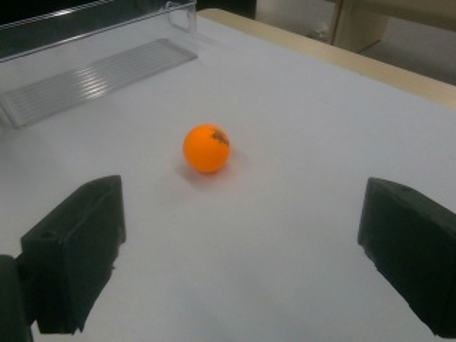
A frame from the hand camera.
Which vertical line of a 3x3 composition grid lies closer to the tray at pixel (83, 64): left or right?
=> left
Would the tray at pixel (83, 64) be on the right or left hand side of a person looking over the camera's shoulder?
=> left
